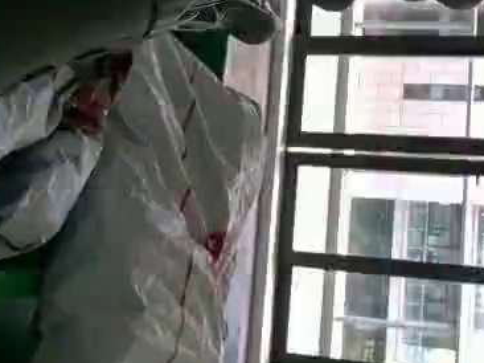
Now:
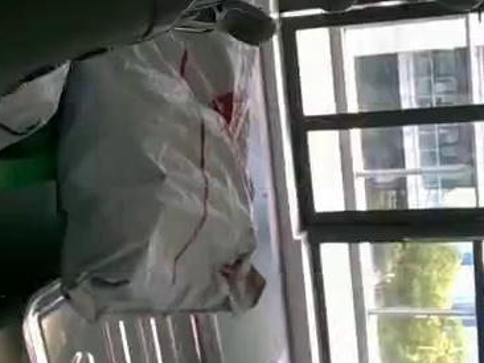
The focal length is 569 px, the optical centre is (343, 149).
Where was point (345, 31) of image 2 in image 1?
[347, 172]
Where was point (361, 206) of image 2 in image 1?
[336, 352]
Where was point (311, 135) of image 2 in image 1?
[296, 270]
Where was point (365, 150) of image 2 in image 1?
[349, 293]
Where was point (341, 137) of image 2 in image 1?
[326, 276]
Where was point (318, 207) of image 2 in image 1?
[290, 347]
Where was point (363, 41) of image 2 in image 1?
[362, 184]
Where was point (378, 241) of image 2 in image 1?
out of view
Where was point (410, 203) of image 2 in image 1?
[387, 357]
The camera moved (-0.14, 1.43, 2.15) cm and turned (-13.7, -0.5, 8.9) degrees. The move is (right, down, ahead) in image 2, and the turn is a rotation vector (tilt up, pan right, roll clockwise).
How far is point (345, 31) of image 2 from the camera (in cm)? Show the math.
Same point in image 1: (347, 172)
Lens distortion: small
Corrected for the turn = (347, 172) rotated by (13.7, 0.5, -8.9) degrees = (345, 34)
Parallax in y = 34 − 31 = 3 px, too small to triangulate
Depth by eye ≈ 322.2 cm
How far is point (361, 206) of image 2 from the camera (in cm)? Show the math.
Same point in image 1: (336, 352)
Lens distortion: small
Corrected for the turn = (336, 352) rotated by (13.7, 0.5, -8.9) degrees = (361, 207)
Parallax in y = 207 − 206 = 1 px, too small to triangulate
Depth by eye ≈ 329.4 cm
